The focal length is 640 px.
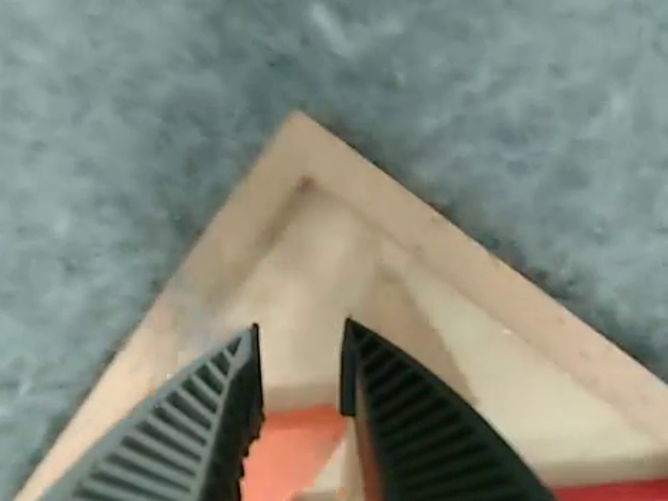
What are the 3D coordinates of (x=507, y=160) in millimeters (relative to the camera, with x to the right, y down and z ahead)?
(35, -18, 132)

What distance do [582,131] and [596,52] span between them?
15 mm

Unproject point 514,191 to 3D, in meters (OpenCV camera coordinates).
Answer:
(0.037, -0.012, 0.133)

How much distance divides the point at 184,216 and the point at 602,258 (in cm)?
8.8

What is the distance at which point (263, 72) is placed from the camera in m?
0.133

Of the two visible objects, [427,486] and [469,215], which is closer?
[427,486]

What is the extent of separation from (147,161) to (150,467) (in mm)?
70

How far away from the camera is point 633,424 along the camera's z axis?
13.6cm

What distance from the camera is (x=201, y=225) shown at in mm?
139

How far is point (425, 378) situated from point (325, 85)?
6.3cm

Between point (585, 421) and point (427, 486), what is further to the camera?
point (585, 421)

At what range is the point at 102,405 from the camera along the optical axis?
0.140 m

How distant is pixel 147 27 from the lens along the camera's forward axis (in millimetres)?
133

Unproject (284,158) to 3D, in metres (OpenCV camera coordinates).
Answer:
(-0.010, -0.018, 0.127)

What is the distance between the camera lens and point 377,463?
91 millimetres

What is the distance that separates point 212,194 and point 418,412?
6.6cm

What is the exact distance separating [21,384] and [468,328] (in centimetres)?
10.2

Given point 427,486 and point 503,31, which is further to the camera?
point 503,31

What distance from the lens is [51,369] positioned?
147 millimetres

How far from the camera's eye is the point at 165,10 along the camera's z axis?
0.132m

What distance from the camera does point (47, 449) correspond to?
0.491 feet
